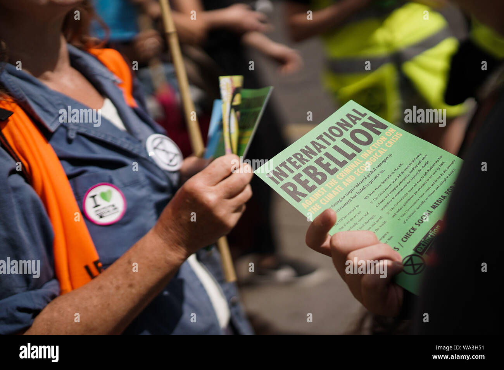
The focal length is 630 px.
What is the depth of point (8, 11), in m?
0.788
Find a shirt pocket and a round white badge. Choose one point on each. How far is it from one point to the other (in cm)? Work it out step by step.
Shirt pocket: at (131, 215), depth ~ 83.0 cm
Round white badge: at (104, 204), depth ~ 80.1 cm
Gap across the image ~ 3.2 cm
Depth gap = 83.0 - 80.1 = 2.9 cm
Total distance = sqrt(gap across the image**2 + depth gap**2) = sqrt(3.2**2 + 2.9**2) = 4.3 cm
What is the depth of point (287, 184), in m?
0.697
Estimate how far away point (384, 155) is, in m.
0.713
